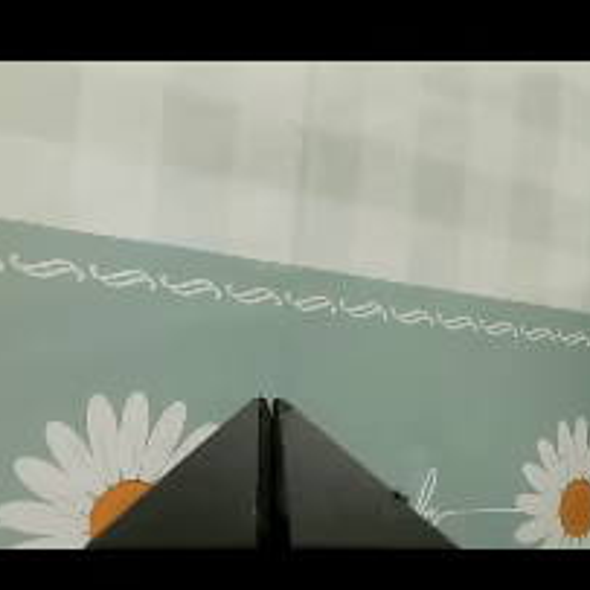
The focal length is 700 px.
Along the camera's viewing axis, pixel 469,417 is 42 centimeters out.
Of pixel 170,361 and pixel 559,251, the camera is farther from pixel 559,251.
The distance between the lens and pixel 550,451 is 46 centimeters.
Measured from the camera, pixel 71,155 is 32 centimeters away.
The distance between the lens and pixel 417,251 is 41 centimeters.
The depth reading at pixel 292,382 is 37 centimeters.
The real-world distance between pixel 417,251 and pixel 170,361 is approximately 16 centimeters.
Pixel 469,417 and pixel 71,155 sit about 27 centimeters from each other.
